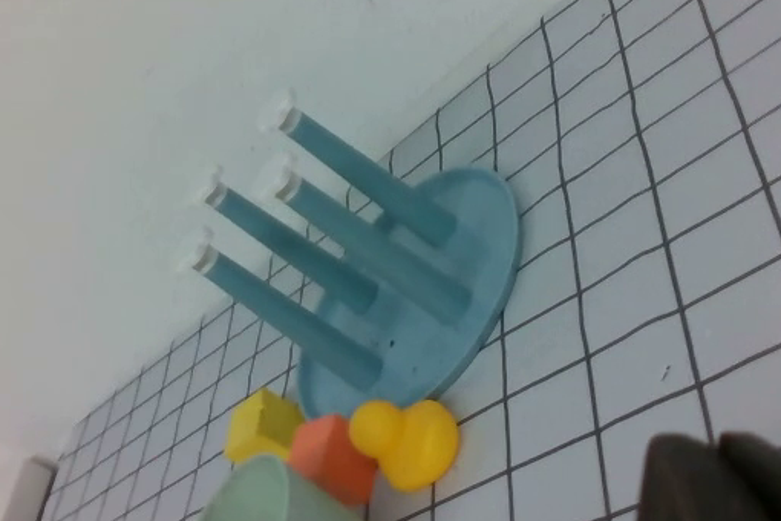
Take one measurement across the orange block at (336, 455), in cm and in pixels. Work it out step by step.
Physical span: about 5.1 cm
Opposite edges: (297, 428), (372, 480)
Span in the image = sqrt((372 - 297)^2 + (480 - 428)^2) = 91 px
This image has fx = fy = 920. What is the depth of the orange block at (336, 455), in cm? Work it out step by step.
Distance = focal length * physical span / span in the image = 920 * 5.1 / 91 = 51.6 cm
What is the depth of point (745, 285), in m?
0.384
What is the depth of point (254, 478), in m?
0.458
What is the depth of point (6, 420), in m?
0.958
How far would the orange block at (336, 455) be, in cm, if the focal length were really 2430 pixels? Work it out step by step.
Distance = focal length * physical span / span in the image = 2430 * 5.1 / 91 = 136.2 cm
